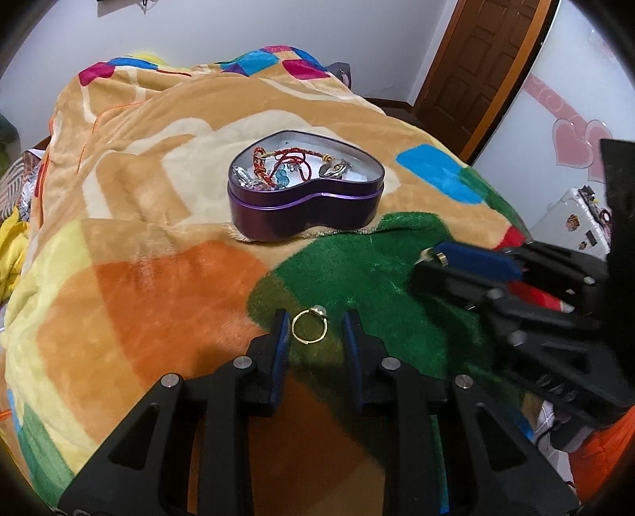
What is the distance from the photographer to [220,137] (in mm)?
200

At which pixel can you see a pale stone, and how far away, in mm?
(320,310), 122 mm

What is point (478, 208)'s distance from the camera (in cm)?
19.7

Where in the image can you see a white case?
[572, 222]

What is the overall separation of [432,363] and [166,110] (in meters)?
0.32

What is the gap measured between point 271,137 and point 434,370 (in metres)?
0.19

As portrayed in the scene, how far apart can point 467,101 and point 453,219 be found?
1.88m

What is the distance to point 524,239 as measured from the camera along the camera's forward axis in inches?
7.36

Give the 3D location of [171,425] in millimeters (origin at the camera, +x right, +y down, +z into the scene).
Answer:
(-41, 48, 47)

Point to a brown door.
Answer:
(472,68)

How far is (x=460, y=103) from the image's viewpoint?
4.413 ft

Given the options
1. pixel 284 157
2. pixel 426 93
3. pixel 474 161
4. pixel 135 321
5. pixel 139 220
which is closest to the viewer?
pixel 135 321

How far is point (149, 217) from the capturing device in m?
0.14

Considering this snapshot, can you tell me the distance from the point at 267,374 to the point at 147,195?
0.16 metres

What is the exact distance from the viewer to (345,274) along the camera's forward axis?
138 millimetres

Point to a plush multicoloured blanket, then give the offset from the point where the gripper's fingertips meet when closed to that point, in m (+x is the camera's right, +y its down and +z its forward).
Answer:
[159, 286], offset (-0.082, -0.019, -0.024)

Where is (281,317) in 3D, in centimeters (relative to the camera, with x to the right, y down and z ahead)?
(-1.6, 2.7, 10.6)

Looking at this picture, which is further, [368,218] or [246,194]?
[368,218]

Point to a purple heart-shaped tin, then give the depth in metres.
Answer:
(306,210), 0.136 metres

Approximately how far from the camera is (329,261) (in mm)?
142

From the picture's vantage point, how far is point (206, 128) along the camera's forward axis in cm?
19.8

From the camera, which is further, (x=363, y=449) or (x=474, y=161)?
(x=474, y=161)
